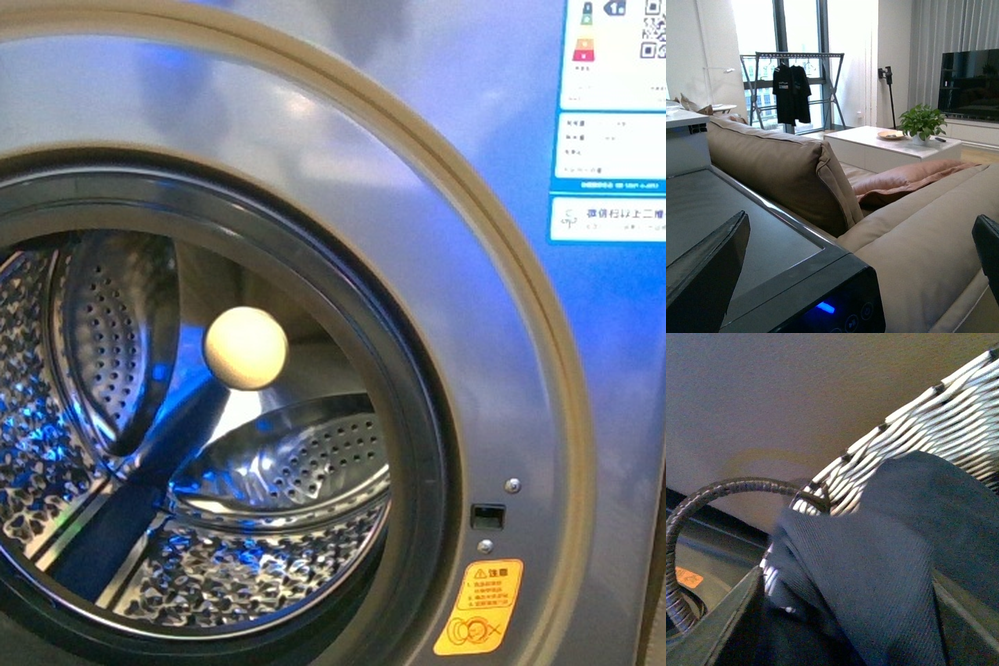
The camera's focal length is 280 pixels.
Operator: Is the woven basket near 952,425 on the gripper's line, within 4 centimetres? Write 1 for yes and 0 for no.
Robot: 0
Operator: gripper to the navy clothes near 888,568: go left or go right?
Robot: Right
Operator: In the direction the gripper is pointing, how far off is the woven basket near 952,425? No need to be exact. Don't use digits.
Robot: Fourteen centimetres
